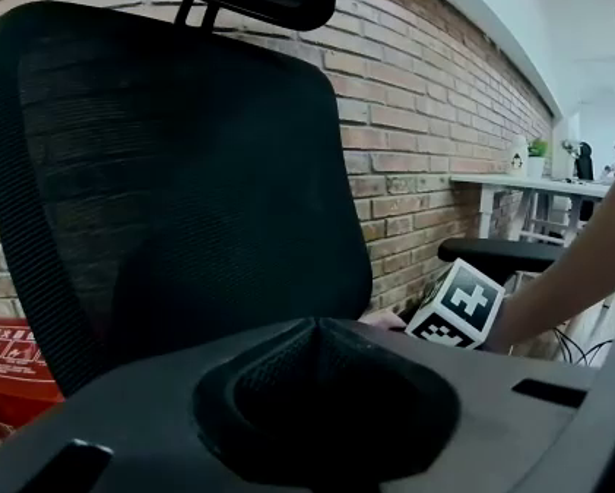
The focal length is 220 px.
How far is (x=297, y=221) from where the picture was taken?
1.265 ft

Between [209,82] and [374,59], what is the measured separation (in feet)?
1.40

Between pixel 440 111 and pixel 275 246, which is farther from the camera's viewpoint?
pixel 440 111

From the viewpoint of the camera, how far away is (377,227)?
0.60 m

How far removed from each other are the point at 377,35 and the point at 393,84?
14.0cm

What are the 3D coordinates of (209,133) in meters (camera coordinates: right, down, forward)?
(-0.151, -0.166, 0.291)

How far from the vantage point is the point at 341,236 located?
0.44 m

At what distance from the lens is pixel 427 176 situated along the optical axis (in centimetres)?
62.7

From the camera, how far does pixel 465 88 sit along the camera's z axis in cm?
59.9

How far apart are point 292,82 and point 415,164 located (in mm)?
447

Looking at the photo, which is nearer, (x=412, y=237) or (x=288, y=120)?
(x=288, y=120)

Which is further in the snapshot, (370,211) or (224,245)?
(370,211)

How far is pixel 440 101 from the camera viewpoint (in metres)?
0.56

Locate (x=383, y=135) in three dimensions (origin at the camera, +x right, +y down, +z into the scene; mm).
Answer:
(199, -287, 508)

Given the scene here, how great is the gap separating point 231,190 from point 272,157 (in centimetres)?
9.0

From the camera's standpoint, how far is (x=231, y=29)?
0.29 m

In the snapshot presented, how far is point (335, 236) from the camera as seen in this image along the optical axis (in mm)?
429

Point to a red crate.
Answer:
[0, 369]
